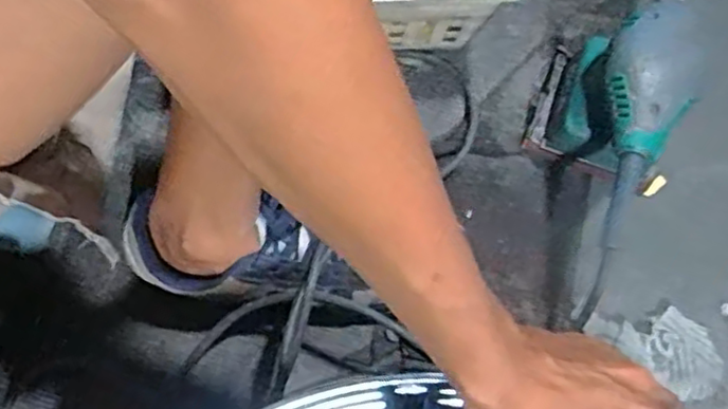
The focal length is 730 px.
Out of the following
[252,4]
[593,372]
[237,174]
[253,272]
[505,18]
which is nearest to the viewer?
[252,4]

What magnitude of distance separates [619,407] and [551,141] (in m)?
0.297

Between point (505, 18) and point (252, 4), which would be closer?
point (252, 4)

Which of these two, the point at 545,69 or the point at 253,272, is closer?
the point at 253,272

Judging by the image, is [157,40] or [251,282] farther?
[251,282]

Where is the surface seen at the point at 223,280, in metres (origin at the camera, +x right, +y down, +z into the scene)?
(-0.099, 0.054, 0.515)

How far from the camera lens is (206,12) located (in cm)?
21.7

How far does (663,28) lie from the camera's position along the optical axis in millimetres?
551

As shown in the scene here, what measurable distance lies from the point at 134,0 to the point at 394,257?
13.1 cm

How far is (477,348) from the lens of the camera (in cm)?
31.6

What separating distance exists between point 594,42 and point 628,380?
1.112 ft

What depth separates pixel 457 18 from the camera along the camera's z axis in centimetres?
59.5

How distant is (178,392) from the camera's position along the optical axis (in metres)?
0.580

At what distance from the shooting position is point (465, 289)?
304 mm

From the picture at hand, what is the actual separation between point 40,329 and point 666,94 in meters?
0.503

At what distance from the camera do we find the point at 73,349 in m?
0.577

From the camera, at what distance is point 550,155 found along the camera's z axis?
2.069ft

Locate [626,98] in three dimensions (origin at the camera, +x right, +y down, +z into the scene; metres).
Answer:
(0.184, -0.074, 0.522)

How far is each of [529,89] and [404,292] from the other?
1.312ft

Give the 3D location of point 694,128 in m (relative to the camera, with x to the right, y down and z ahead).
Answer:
(0.283, -0.065, 0.642)

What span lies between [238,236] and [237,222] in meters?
0.012

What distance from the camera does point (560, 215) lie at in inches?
24.88

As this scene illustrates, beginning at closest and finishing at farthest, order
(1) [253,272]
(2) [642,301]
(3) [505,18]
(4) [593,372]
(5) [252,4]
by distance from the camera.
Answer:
1. (5) [252,4]
2. (4) [593,372]
3. (1) [253,272]
4. (2) [642,301]
5. (3) [505,18]
